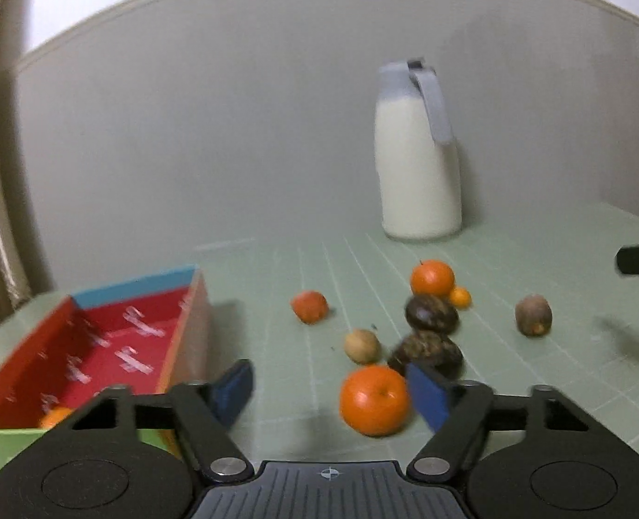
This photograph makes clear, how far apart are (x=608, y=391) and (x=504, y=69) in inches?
24.82

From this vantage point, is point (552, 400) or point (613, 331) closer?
point (552, 400)

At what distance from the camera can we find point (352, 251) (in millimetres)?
509

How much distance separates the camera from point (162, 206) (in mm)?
597

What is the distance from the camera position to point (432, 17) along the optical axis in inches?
20.16

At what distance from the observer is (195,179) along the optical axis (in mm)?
588

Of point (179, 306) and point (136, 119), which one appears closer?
point (179, 306)

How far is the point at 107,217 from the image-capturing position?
595mm

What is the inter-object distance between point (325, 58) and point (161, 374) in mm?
547

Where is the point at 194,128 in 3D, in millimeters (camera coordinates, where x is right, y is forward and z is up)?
(-224, 562, 237)

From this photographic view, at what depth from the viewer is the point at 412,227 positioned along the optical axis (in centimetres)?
49.6

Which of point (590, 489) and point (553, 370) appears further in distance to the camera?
point (553, 370)

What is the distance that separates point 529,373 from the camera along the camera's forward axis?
19.6 cm

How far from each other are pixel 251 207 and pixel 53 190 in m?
0.45

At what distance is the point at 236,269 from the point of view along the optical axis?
0.51m

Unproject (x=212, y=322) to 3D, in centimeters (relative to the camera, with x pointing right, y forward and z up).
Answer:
(-11.5, 35.4, -6.6)

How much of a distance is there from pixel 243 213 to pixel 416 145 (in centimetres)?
32.2

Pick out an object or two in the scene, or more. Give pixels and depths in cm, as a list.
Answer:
- tall cream jug (417, 166): 46.3 cm
- red box (99, 347): 31.4 cm
- pale green gridded table mat (517, 250): 41.4 cm
- large orange (374, 399): 16.6 cm
